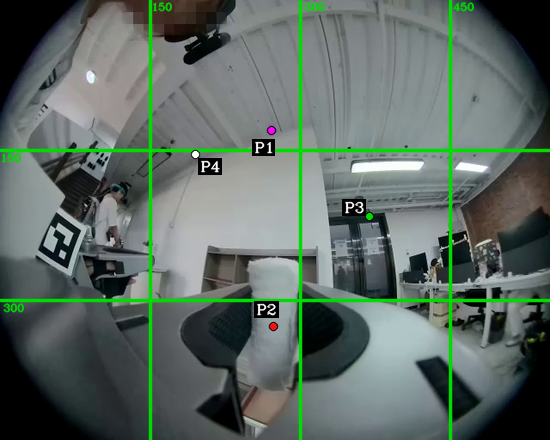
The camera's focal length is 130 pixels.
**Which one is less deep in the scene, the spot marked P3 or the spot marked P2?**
The spot marked P2.

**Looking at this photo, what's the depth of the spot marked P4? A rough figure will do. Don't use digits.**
One hundred eighty-eight centimetres.

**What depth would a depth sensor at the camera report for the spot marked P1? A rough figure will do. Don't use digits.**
One hundred fifty-seven centimetres.

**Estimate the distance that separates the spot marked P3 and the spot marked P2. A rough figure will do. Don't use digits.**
Four hundred twenty-four centimetres.

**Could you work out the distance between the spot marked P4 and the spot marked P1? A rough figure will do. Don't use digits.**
One hundred thirty-six centimetres.

